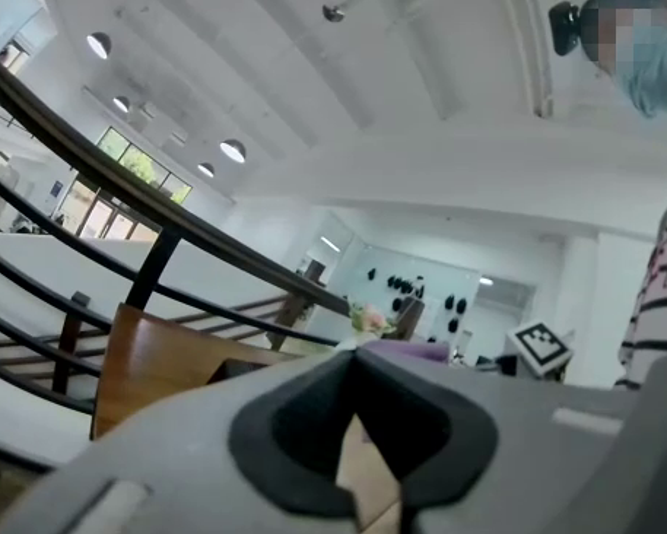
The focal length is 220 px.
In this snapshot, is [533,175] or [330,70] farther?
[330,70]

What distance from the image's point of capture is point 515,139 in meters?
1.931

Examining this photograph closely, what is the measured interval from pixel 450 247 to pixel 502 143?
2453 mm

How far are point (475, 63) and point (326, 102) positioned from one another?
2.516 metres

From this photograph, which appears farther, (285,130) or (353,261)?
(353,261)

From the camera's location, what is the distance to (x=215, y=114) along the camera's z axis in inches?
158.22

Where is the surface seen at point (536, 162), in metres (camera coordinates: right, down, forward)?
(2.218, -1.094, 1.700)

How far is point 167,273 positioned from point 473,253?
476.5 cm

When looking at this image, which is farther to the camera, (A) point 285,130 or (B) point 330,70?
(A) point 285,130

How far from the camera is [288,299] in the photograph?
2521 mm

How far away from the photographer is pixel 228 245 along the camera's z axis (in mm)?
698

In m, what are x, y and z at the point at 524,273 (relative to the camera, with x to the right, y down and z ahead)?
(3.500, 0.197, 3.275)

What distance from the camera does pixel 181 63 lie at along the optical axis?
292.5 centimetres

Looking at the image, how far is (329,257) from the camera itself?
479.7 cm

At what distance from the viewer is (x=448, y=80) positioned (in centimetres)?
223.9

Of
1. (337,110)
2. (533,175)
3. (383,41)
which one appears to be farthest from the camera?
(337,110)

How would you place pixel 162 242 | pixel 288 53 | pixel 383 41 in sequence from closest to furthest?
1. pixel 162 242
2. pixel 383 41
3. pixel 288 53

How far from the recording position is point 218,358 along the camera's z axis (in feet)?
1.926

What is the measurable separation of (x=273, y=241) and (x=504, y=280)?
4429 millimetres

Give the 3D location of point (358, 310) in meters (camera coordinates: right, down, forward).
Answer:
(0.119, 0.209, 1.053)

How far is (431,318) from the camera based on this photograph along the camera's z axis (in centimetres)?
414.7

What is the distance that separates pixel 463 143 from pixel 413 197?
1077 mm

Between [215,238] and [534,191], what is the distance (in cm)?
266.7
